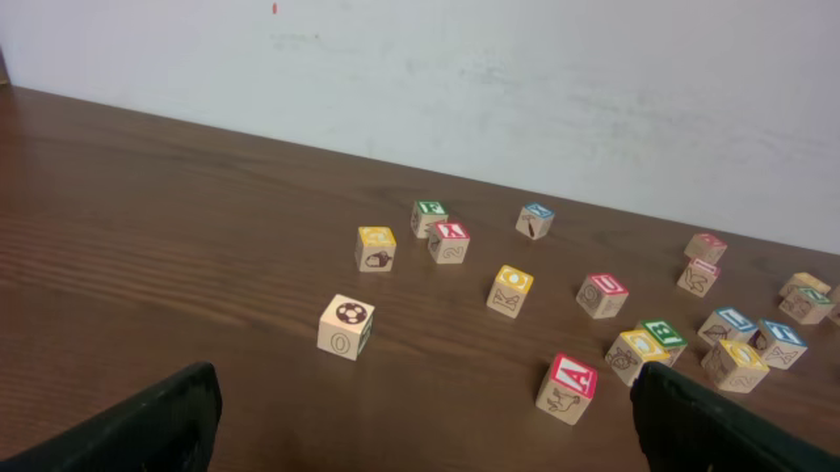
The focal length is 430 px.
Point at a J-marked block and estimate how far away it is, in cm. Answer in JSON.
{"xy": [512, 283], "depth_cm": 37.1}
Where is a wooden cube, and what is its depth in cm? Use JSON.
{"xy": [567, 391], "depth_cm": 28.4}
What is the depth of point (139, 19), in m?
0.53
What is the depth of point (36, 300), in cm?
29.1
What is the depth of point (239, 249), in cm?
38.2
